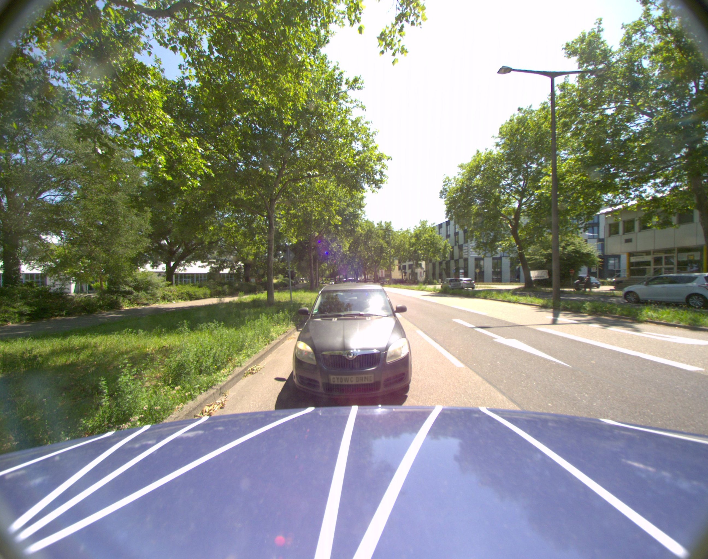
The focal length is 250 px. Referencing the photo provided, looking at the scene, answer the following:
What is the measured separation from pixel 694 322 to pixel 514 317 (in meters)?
4.28

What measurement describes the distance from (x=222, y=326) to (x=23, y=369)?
3.99 metres

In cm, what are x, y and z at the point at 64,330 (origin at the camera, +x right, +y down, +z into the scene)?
(-966, 162, 826)

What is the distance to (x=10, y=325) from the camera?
867cm

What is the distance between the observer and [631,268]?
26.6 metres

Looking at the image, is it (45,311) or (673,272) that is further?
(673,272)

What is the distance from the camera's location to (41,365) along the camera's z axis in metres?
4.21

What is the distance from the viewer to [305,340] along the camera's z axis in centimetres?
366

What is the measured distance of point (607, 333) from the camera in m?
6.94

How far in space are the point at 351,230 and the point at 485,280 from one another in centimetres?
4497

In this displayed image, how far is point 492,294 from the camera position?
55.9 feet

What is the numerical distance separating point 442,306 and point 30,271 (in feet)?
81.8

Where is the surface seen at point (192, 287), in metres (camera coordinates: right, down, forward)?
(-13.27, 0.43, 20.21)

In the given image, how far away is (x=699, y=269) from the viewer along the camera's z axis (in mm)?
20852

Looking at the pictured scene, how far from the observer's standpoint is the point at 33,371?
414 centimetres

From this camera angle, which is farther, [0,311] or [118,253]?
[118,253]

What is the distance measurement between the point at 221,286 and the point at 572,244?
44651 millimetres

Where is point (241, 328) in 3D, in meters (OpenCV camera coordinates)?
(-3.58, 1.44, 7.78)

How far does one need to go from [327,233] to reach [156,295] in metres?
22.5

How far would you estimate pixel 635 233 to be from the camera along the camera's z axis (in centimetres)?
2538

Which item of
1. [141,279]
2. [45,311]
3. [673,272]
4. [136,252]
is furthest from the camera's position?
[673,272]

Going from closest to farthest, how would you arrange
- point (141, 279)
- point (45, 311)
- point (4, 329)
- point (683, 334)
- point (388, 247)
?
point (683, 334) < point (4, 329) < point (45, 311) < point (141, 279) < point (388, 247)

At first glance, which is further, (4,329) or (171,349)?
(4,329)
